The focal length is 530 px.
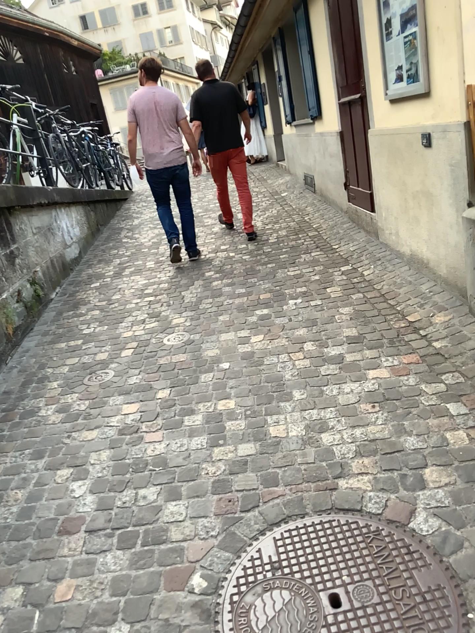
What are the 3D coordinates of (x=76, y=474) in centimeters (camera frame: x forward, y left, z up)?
(235, 72, -72)

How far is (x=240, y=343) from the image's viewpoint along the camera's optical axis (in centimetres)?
331

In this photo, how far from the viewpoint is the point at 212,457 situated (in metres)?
2.32

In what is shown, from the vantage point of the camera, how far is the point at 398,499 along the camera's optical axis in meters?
1.91

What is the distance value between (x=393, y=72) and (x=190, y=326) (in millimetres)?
2167

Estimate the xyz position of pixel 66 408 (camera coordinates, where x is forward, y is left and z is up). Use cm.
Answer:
(293, 96, -52)

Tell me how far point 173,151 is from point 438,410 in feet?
11.4

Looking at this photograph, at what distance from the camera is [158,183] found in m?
4.89

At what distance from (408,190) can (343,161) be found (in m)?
1.49

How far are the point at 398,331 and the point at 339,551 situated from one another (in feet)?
5.32

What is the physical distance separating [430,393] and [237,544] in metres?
1.19

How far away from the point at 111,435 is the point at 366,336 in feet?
5.07

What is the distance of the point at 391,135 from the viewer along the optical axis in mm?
3748

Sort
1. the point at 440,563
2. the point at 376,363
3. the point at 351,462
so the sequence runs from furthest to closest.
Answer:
1. the point at 376,363
2. the point at 351,462
3. the point at 440,563

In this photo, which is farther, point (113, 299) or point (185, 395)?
point (113, 299)

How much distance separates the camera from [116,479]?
2279mm

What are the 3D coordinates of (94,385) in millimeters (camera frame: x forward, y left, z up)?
(3117, 856, -421)

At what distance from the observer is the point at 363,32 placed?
4.00m

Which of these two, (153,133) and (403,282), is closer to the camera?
(403,282)

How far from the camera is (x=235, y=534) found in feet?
6.21

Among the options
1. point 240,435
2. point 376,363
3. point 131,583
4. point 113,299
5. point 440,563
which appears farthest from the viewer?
point 113,299

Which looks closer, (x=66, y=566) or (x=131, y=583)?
(x=131, y=583)

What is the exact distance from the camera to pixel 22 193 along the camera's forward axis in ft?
14.8
